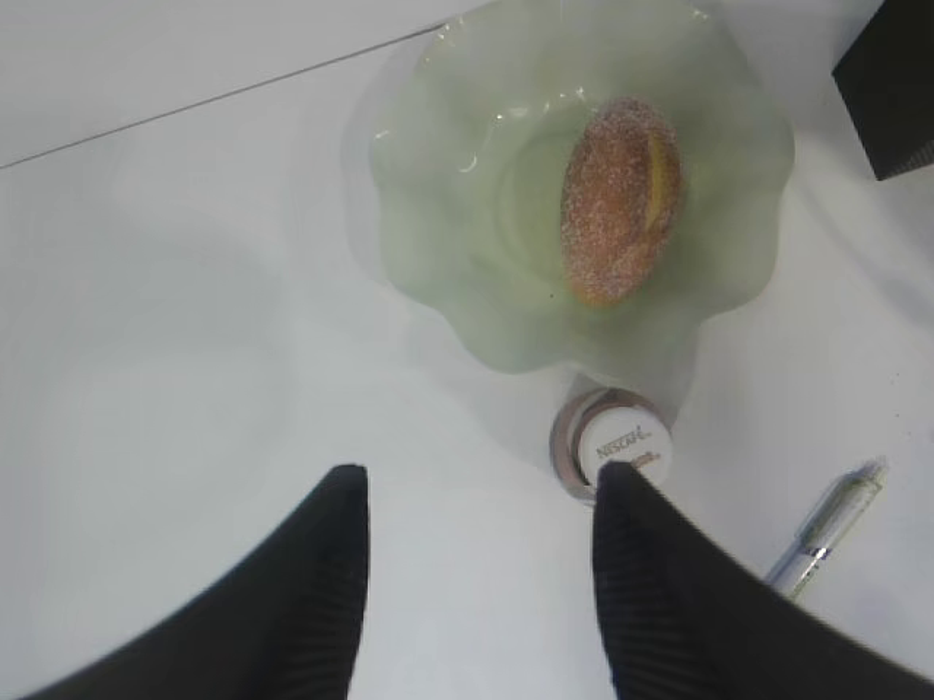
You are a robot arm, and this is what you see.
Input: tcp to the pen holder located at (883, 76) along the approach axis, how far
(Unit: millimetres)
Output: 294 millimetres
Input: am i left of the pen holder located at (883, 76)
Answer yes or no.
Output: yes
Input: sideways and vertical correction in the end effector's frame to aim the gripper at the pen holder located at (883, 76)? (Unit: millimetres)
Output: right 210 millimetres, up 59 millimetres
